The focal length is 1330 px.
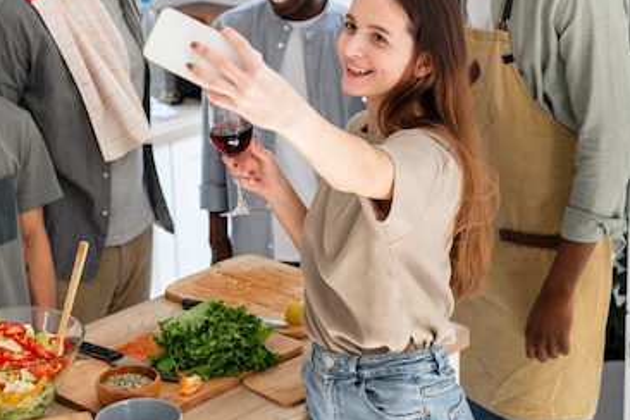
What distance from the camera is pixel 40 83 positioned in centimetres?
289

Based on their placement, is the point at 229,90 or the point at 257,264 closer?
the point at 229,90

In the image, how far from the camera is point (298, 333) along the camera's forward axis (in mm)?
2353

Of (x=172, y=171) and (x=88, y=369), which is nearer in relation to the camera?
(x=88, y=369)

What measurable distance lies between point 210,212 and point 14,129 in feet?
2.65

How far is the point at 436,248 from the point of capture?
1992 millimetres

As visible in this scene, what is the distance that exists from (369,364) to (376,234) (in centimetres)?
23

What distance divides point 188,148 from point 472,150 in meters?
2.04

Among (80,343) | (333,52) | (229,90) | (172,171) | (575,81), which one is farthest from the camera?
(172,171)

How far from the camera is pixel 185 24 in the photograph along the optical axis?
5.20 ft

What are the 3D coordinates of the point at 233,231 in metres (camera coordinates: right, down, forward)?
(-0.21, 0.05, 3.35)

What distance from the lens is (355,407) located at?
6.67 ft

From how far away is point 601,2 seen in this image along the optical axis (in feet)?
8.32

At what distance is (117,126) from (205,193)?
0.37 m

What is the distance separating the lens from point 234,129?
211cm

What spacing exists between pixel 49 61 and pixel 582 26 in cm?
113

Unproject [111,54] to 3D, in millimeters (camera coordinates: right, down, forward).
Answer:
(-457, -349, 2950)

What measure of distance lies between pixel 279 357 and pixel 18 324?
44 centimetres

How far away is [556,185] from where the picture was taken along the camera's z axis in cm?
270

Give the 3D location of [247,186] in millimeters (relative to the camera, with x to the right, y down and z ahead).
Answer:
(-113, -39, 2203)

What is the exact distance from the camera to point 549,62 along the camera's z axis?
2588mm

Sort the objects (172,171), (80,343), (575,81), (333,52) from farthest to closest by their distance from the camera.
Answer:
1. (172,171)
2. (333,52)
3. (575,81)
4. (80,343)

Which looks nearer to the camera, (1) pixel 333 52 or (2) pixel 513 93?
(2) pixel 513 93
